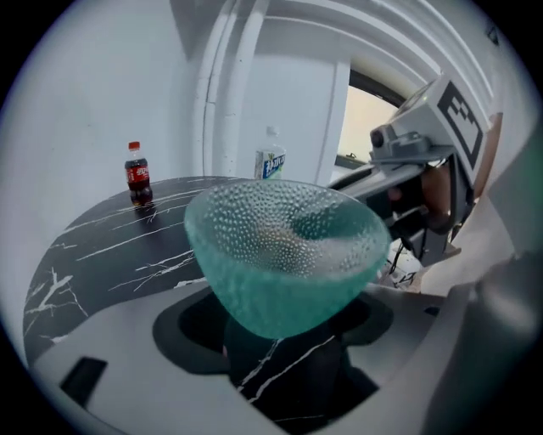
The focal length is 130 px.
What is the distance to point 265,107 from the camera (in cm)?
62.8

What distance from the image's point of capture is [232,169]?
2.157 feet

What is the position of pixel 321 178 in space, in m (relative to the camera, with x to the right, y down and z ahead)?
(0.351, -0.273, 0.862)

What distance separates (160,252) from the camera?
0.491 feet

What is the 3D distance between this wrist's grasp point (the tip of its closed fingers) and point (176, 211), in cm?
27.7

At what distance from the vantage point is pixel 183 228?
0.206 metres

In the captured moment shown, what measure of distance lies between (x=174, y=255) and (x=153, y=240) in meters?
0.061

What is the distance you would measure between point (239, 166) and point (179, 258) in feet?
2.281

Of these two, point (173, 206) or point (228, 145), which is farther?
point (228, 145)

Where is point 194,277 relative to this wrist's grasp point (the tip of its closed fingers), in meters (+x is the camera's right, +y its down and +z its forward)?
(-0.102, 0.019, 0.022)

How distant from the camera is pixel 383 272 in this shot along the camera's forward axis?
0.169m

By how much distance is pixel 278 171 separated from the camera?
29.9 cm

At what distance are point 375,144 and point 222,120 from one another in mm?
693

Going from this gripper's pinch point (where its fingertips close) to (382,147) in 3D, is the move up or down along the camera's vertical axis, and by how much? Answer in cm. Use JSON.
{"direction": "up", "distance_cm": 12.0}

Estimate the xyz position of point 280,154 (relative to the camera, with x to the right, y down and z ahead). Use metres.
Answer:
(0.018, -0.146, 0.279)

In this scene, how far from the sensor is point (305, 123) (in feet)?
2.272

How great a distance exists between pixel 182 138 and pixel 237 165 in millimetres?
375

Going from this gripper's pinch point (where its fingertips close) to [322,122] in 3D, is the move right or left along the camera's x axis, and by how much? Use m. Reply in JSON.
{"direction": "right", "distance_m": 0.317}

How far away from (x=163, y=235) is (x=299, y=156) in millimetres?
832

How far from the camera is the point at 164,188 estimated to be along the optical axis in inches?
14.73

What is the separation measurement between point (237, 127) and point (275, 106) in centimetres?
29.0

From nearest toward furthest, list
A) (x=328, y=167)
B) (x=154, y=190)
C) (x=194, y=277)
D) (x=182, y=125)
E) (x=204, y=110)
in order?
(x=194, y=277), (x=154, y=190), (x=204, y=110), (x=182, y=125), (x=328, y=167)

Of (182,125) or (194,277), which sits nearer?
(194,277)

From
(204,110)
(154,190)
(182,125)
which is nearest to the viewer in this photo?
(154,190)

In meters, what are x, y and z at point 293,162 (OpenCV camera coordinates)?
(0.135, -0.361, 0.808)

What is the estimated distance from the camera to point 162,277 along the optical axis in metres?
0.119

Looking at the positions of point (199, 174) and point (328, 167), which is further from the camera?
point (328, 167)
